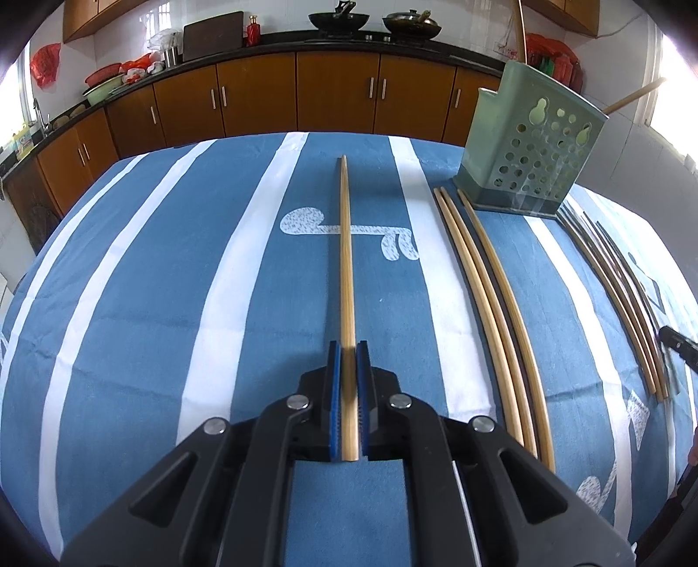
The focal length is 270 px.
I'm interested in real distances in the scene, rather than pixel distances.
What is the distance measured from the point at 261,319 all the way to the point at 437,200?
173mm

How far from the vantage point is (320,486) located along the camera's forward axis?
0.088m

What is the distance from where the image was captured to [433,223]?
0.196 metres

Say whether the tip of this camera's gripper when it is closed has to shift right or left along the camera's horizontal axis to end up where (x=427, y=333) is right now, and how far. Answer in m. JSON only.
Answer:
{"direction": "right", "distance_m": 0.042}

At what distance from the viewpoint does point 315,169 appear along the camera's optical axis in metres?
0.238

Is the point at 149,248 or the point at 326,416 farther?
the point at 149,248

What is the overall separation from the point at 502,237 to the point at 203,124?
1397mm

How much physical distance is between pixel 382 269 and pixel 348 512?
13.4 centimetres

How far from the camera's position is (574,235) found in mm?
207

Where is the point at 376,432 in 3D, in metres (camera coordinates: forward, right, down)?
(0.065, 0.008, 0.040)

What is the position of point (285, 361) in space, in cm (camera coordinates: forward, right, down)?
(12.3, -3.0, 3.7)

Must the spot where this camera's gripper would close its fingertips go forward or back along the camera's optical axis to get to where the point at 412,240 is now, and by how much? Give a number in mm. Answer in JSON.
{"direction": "forward", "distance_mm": 51}

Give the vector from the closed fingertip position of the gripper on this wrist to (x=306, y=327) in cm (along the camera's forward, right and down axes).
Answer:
(0.5, -2.1, -1.3)

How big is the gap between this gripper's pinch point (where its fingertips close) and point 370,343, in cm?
1.3

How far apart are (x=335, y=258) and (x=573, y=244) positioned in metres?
0.243

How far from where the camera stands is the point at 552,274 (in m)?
0.171

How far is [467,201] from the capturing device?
0.213 m

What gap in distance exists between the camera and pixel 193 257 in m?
0.162

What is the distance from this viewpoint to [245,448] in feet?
0.201

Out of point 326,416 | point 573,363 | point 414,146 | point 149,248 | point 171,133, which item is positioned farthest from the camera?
point 171,133

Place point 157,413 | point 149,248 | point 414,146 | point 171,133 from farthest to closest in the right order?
point 171,133 → point 414,146 → point 149,248 → point 157,413

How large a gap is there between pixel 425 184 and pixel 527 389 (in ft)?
0.641

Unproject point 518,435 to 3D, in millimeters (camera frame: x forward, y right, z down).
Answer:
(96, 83, 74)

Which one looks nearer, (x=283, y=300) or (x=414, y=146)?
(x=283, y=300)

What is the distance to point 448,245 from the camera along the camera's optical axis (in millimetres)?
181

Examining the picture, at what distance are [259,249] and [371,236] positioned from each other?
7.6 cm

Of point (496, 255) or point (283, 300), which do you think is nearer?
point (283, 300)
